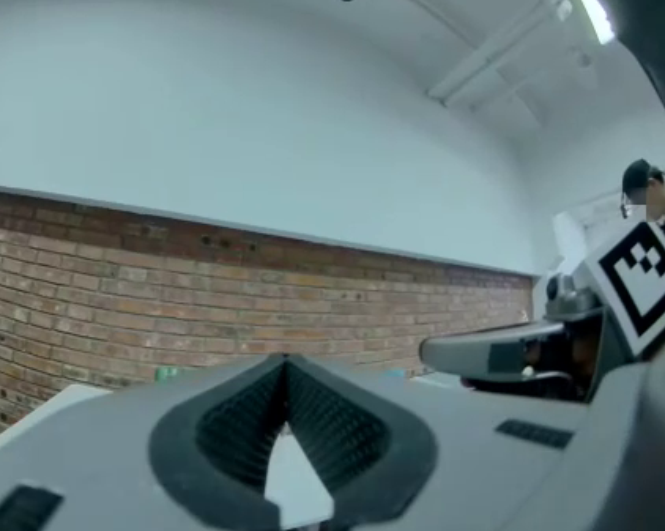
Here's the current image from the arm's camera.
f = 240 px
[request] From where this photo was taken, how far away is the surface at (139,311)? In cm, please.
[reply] Somewhere near 69.6 cm.
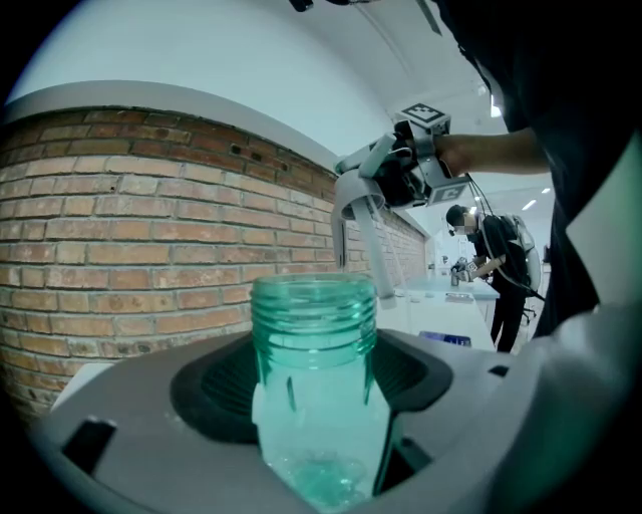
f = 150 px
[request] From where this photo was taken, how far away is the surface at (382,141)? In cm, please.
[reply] Somewhere near 14.1 cm.
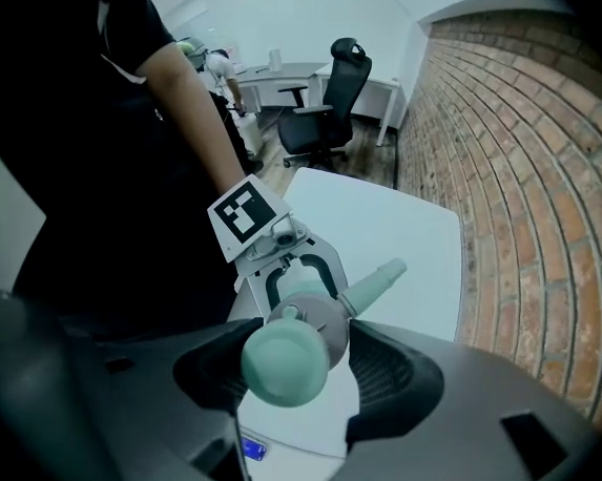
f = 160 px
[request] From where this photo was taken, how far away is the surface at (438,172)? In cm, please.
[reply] Somewhere near 60.5 cm.
